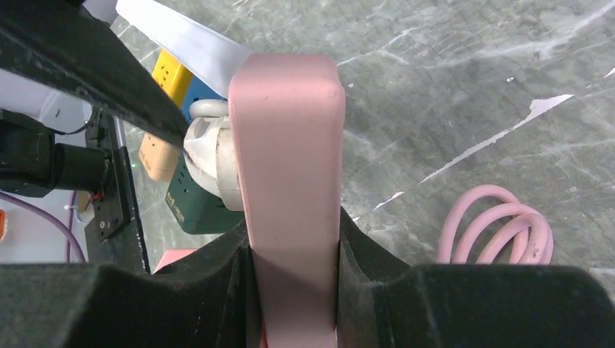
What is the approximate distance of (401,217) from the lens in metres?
0.229

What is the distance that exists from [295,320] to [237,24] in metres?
0.343

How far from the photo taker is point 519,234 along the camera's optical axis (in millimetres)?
189

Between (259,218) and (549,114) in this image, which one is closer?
(259,218)

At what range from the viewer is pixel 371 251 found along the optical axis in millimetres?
89

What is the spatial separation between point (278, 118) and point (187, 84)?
9.18 inches

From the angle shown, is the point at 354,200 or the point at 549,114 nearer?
the point at 549,114

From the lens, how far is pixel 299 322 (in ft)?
0.363

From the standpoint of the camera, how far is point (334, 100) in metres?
0.072

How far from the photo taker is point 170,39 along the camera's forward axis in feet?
0.699

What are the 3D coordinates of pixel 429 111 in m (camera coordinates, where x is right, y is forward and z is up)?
(0.085, 0.229, 0.045)

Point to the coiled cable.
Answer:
(501, 232)

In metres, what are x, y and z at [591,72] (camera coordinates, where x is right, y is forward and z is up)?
(0.162, 0.182, 0.059)

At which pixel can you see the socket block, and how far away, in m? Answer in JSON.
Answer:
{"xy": [290, 145], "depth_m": 0.076}

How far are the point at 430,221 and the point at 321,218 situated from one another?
0.505 ft

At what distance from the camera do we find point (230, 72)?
17.0cm

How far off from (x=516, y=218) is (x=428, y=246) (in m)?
0.057

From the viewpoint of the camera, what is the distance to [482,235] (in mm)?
200

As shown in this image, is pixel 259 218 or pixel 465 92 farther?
pixel 465 92
